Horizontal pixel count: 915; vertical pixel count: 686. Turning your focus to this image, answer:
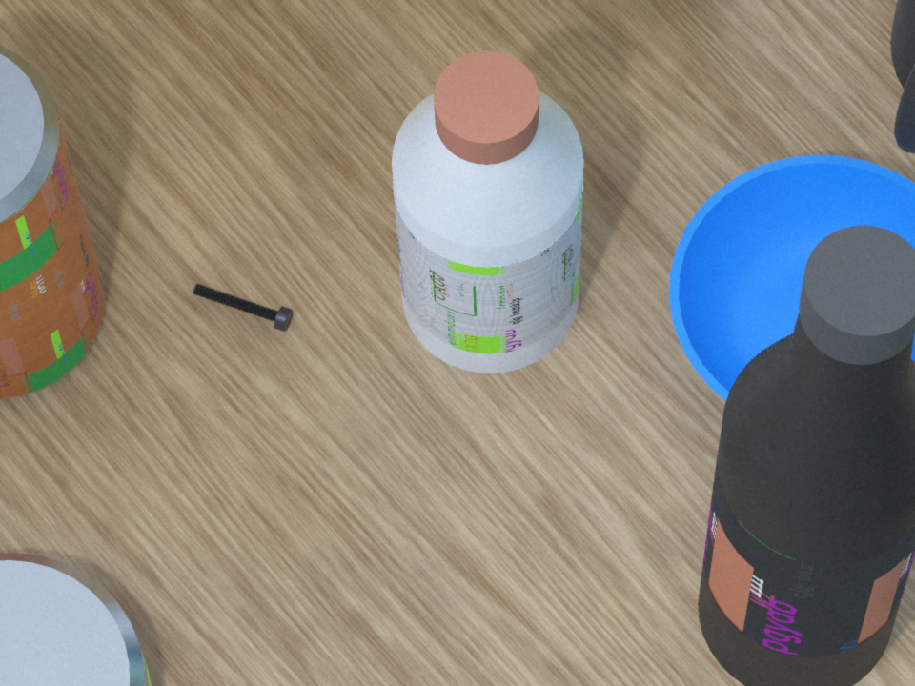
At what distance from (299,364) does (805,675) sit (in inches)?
7.56

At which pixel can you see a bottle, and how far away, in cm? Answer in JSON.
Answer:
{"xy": [819, 477], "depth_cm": 87.8}

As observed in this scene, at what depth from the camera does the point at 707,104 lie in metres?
1.10

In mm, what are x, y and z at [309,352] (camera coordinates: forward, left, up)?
(1069, 47, -3)

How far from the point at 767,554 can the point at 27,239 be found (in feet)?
0.77

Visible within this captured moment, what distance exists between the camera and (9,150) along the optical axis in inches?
37.93

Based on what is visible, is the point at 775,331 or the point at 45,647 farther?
the point at 775,331

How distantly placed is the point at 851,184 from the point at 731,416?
187mm

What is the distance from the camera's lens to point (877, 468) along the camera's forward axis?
0.88 meters

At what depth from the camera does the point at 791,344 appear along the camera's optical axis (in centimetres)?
85.6

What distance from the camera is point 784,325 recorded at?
3.497 feet

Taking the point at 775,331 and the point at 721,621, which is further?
the point at 775,331

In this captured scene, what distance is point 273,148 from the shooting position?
1.10 metres

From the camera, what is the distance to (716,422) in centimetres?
105.7

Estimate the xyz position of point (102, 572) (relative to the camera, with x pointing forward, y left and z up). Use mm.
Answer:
(1040, 110, -71)

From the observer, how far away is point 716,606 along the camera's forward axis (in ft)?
3.25

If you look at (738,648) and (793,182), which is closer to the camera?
(738,648)
